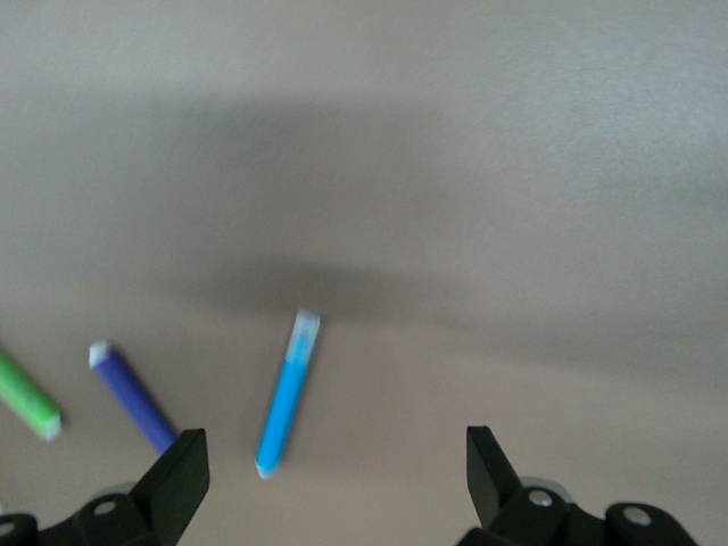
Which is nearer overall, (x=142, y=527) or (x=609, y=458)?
(x=142, y=527)

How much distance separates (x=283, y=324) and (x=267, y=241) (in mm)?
55

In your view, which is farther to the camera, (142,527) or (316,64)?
(316,64)

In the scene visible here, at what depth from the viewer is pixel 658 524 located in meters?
0.091

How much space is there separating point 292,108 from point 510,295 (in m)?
0.161

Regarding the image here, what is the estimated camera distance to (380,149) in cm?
23.9

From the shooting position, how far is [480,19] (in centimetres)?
21.2

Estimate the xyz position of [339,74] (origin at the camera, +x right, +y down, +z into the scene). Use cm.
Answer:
(-1.4, -10.4, 22.9)

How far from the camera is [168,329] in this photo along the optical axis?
29.6 cm

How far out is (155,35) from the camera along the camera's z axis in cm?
23.4

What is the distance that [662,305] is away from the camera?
0.811 feet

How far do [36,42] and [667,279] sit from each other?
0.374 m

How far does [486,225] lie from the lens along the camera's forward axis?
0.803ft

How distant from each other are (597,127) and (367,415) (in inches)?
8.65

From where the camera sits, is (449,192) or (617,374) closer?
(449,192)

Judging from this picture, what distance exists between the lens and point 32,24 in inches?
9.46

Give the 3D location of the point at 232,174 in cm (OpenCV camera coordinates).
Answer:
(-7.7, -5.8, 25.4)

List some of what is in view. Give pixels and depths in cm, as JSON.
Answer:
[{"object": "blue marker", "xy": [287, 394], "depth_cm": 28.8}]
